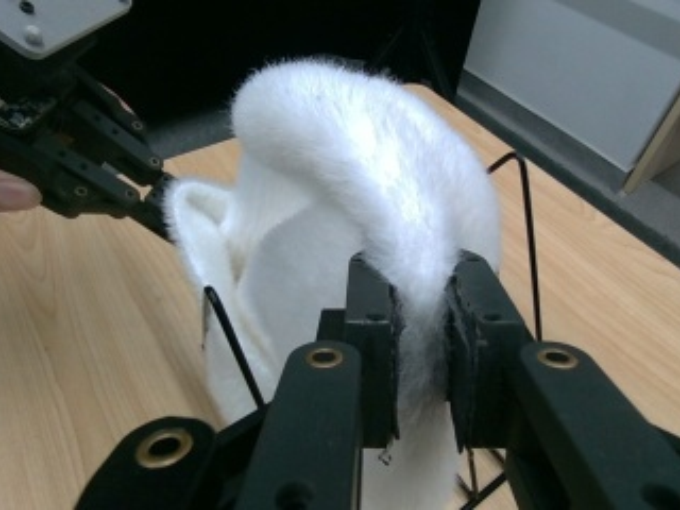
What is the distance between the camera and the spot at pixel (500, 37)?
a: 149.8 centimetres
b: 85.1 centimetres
a
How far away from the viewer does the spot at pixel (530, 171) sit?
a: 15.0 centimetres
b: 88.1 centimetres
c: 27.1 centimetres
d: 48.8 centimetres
d
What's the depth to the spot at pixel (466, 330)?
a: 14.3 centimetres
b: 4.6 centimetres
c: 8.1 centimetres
c
